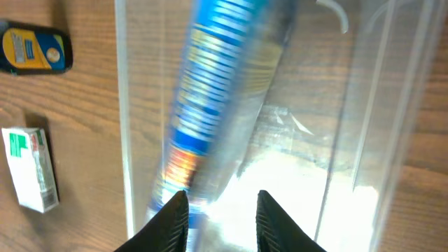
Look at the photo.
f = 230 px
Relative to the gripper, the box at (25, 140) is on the left.
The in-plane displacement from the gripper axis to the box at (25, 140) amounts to 10 inches left and 3 inches down.
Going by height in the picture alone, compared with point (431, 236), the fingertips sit higher.
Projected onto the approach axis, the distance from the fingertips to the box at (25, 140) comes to 7 inches.
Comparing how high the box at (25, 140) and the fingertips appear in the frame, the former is higher.
